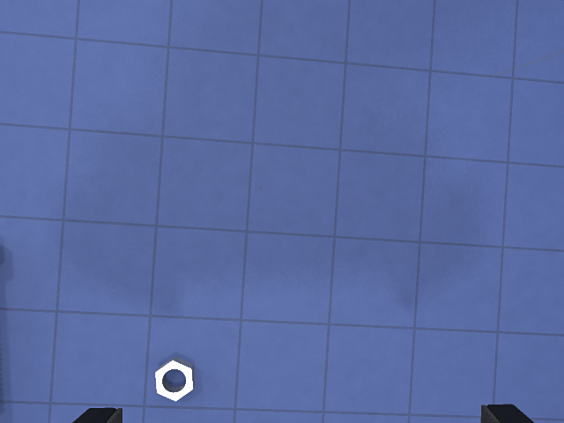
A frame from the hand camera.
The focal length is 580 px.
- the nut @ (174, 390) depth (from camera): 21.4 centimeters
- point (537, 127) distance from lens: 22.5 centimeters
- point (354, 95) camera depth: 22.2 centimeters
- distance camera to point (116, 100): 21.9 centimeters
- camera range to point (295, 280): 22.1 centimeters
